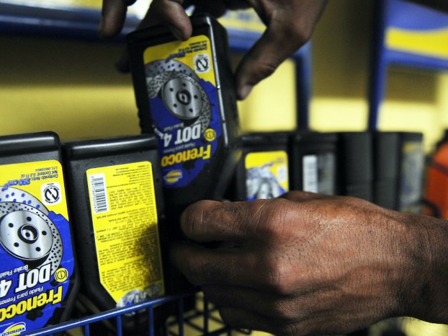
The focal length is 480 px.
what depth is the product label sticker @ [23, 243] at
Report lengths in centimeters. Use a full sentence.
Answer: Looking through the camera, the product label sticker @ [23, 243] is about 25.8 cm away.
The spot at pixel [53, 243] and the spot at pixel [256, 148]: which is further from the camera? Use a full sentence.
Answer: Of the spot at pixel [53, 243] and the spot at pixel [256, 148], the more distant from the viewpoint is the spot at pixel [256, 148].
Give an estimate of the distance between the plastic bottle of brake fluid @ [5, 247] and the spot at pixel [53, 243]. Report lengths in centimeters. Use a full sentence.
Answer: The real-world distance between the plastic bottle of brake fluid @ [5, 247] and the spot at pixel [53, 243] is approximately 2.6 cm.
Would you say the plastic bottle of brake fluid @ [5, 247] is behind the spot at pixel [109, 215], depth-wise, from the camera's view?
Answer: no
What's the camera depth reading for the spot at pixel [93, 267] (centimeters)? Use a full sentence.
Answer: The camera sees the spot at pixel [93, 267] at a depth of 28.8 cm.
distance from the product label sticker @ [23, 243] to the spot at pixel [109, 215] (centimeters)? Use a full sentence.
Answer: The product label sticker @ [23, 243] and the spot at pixel [109, 215] are 5.3 cm apart.
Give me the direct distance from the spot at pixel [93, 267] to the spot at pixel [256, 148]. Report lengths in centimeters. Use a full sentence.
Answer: The spot at pixel [256, 148] lies at a distance from the spot at pixel [93, 267] of about 14.4 cm.
